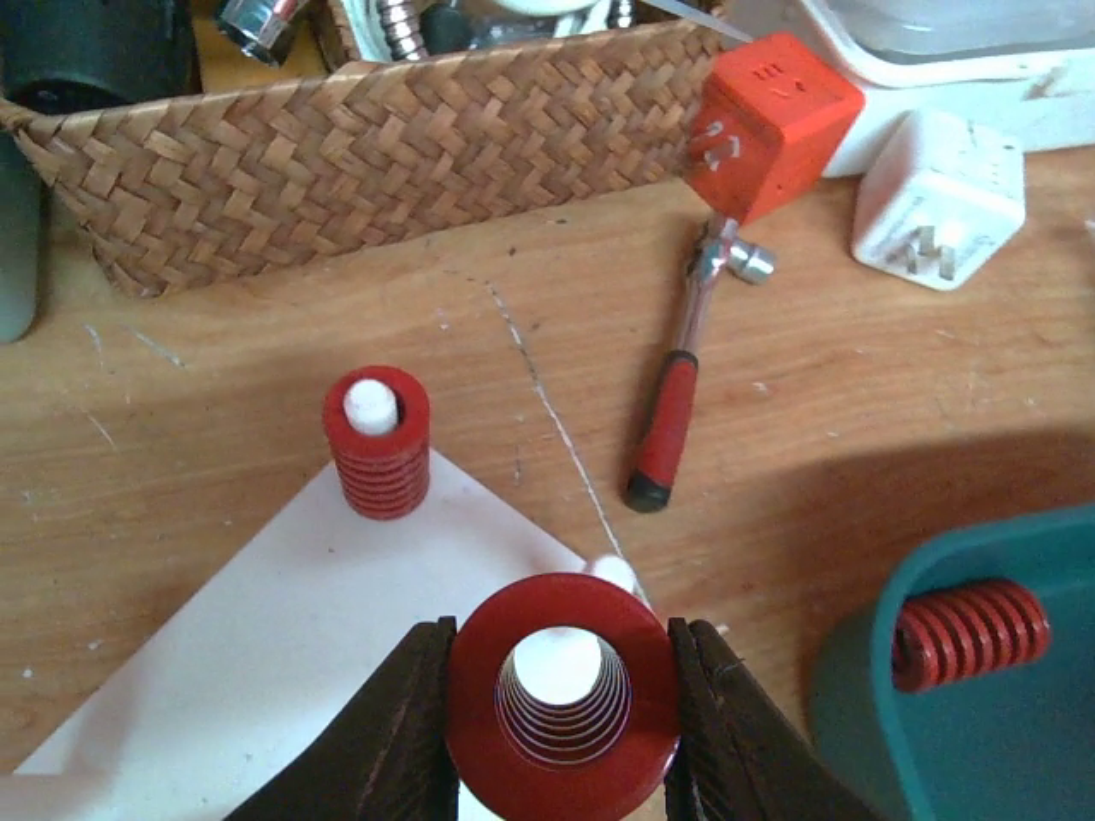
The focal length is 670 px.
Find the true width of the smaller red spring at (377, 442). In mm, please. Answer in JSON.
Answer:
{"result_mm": 28}
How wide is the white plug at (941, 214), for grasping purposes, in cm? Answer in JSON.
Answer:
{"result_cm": 7.7}
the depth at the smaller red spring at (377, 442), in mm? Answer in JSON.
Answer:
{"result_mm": 186}
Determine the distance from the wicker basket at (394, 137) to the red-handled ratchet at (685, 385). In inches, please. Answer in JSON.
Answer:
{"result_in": 5.7}
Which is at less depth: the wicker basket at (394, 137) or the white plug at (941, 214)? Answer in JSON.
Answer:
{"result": "wicker basket"}
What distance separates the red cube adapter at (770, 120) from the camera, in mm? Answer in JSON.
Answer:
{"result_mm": 288}
